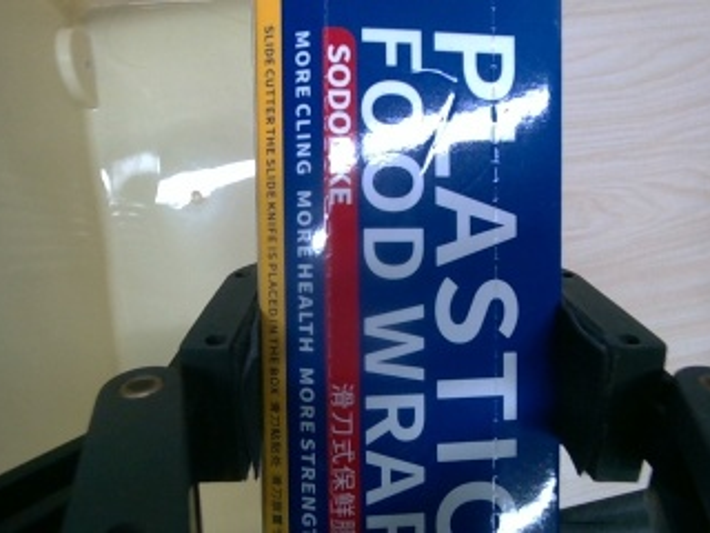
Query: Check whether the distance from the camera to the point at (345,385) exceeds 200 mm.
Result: nope
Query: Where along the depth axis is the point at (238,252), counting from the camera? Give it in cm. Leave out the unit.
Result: 35.9
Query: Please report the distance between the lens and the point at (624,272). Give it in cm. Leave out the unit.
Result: 40.4
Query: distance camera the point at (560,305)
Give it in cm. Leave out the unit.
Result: 8.7
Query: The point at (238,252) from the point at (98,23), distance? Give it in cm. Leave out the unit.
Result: 18.8
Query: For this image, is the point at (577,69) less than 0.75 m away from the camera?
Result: yep
